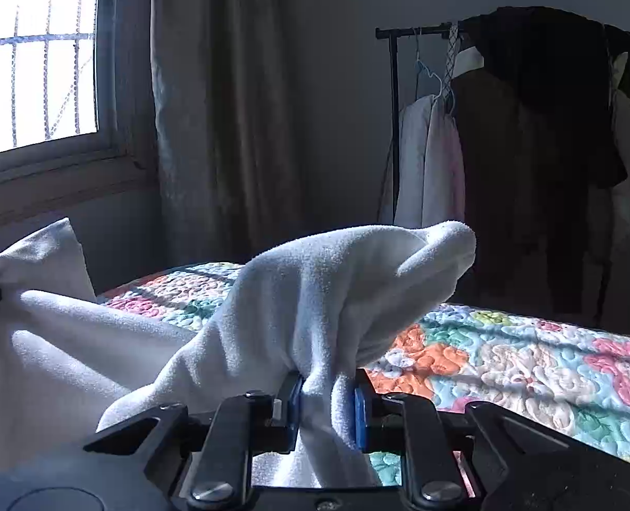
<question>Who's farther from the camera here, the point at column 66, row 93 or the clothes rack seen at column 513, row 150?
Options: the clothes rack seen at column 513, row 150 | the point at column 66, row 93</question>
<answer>the point at column 66, row 93</answer>
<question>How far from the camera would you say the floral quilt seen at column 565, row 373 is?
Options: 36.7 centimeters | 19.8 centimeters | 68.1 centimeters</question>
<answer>36.7 centimeters</answer>
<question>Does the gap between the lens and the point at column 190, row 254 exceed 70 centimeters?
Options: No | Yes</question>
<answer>Yes</answer>
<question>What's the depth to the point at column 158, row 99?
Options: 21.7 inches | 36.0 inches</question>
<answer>36.0 inches</answer>
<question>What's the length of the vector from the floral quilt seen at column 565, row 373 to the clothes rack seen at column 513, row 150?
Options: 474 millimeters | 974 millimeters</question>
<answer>474 millimeters</answer>
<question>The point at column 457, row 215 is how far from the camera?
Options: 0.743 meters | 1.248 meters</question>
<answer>0.743 meters</answer>
